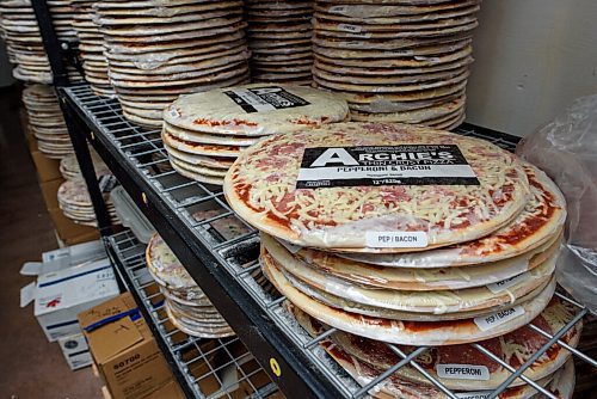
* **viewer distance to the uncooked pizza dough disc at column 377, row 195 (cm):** 68.8
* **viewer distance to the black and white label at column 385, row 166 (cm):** 74.0
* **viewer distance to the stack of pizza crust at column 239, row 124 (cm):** 90.9
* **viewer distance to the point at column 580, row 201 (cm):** 77.9
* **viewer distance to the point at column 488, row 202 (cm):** 67.2
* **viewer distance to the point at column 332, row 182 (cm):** 71.6
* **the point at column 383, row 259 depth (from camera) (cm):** 63.7
